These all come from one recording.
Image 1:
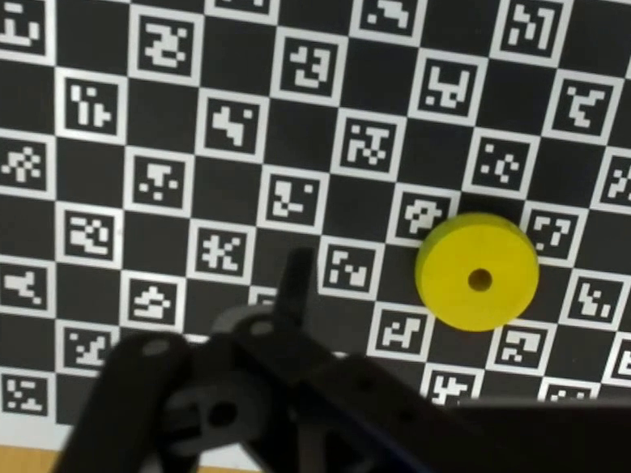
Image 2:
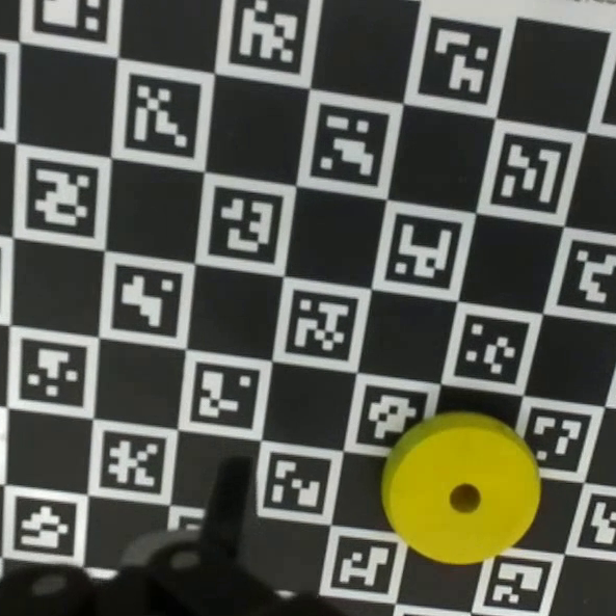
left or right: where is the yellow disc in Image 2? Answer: Right.
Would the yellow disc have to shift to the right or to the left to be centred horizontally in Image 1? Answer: Left.
